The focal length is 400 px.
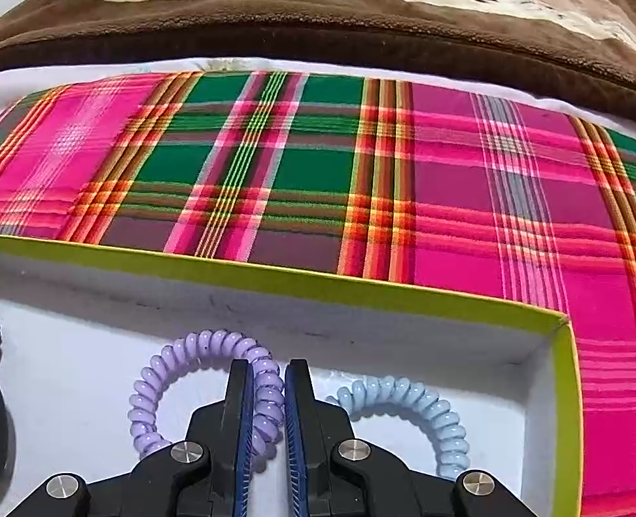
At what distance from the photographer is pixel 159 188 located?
7.56 inches

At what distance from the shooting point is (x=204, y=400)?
12.6cm

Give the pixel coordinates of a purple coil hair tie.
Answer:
[190,363]

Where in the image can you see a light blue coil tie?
(425, 415)

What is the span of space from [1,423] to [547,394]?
190 millimetres

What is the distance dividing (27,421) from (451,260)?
0.18 meters

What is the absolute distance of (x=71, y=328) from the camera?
0.467ft

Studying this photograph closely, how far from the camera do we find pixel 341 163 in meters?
0.20

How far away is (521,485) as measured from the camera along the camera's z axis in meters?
0.11

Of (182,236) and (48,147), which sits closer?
(182,236)

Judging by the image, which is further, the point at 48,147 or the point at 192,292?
the point at 48,147

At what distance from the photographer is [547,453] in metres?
0.10

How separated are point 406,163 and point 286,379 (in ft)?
0.43

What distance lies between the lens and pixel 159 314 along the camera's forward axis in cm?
14.4

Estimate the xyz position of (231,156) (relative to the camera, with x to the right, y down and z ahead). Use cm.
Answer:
(-4.4, -5.4, 20.4)

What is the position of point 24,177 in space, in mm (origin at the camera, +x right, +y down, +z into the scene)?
(-191, -57, 211)

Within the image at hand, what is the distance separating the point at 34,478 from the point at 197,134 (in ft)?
0.63

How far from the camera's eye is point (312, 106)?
22.6cm

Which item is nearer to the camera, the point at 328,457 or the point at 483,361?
the point at 328,457
